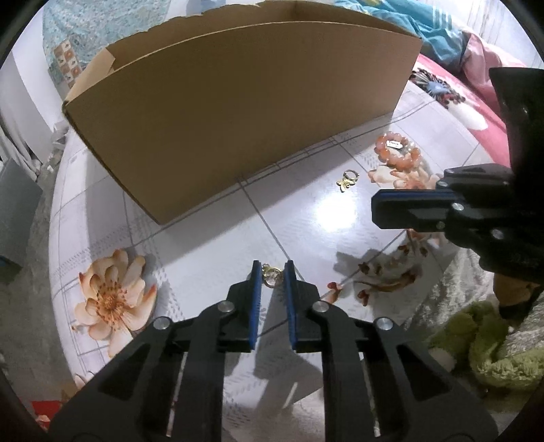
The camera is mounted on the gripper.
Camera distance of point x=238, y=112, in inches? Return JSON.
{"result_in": 4.1}
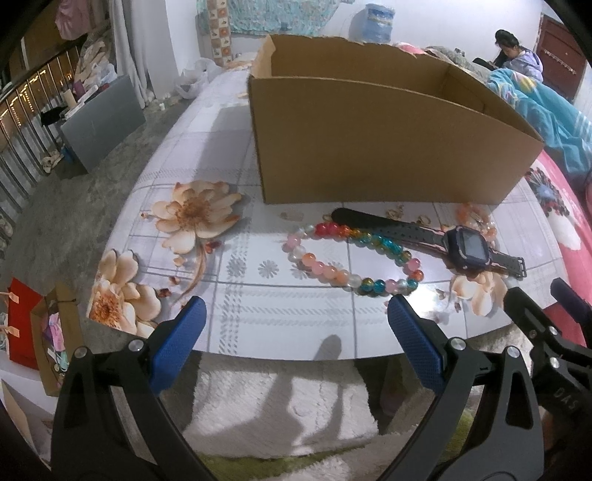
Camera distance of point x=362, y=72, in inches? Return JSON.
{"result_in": 10.8}
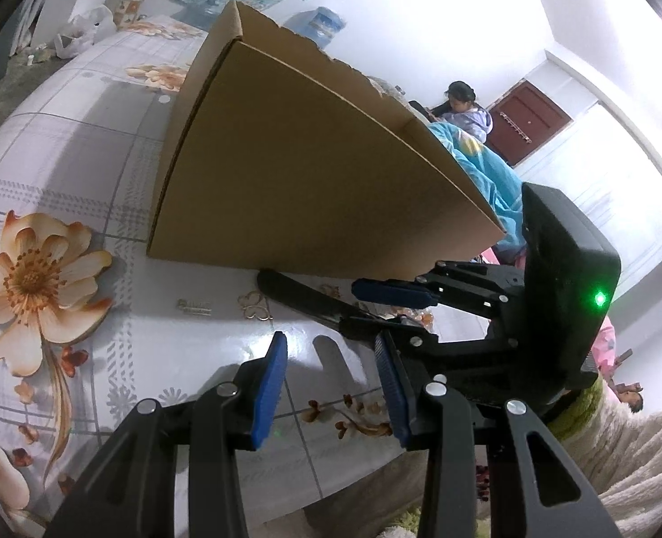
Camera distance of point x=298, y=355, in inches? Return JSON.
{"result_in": 6.1}
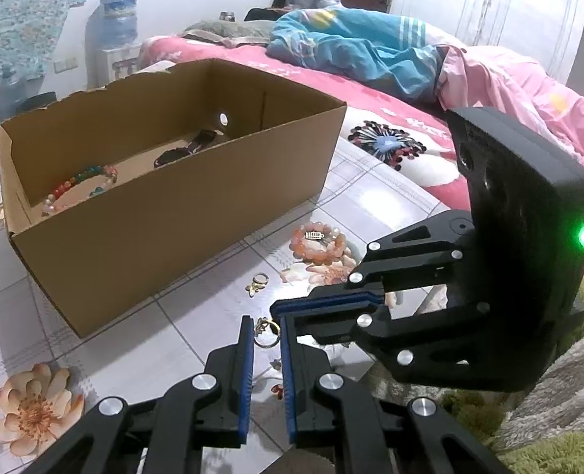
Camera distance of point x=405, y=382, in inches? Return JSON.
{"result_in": 4.4}
